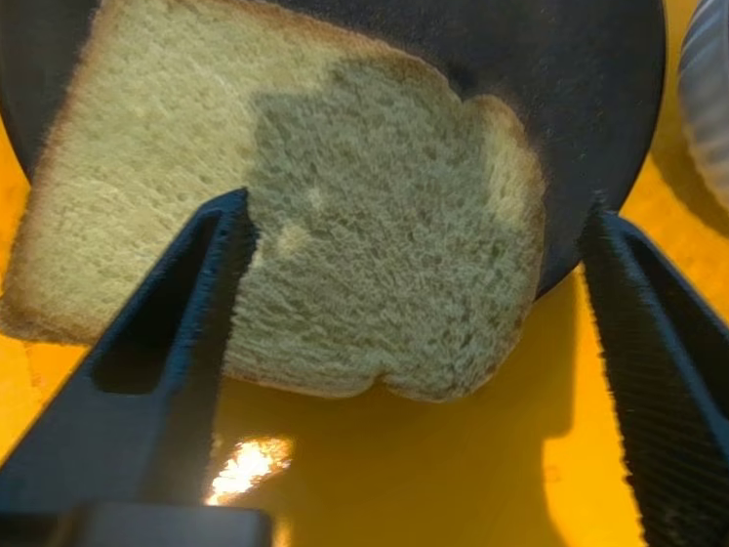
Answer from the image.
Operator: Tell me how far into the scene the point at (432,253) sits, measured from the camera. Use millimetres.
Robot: 166 millimetres
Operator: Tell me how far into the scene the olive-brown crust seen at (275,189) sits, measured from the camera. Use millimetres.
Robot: 162 millimetres
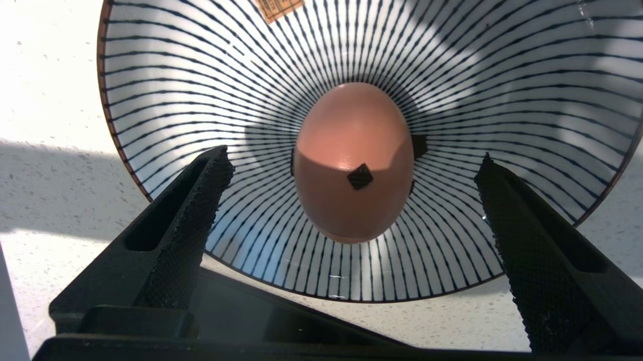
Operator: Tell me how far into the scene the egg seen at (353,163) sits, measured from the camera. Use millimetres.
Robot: 103 millimetres
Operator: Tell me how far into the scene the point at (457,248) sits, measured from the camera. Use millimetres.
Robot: 154 millimetres
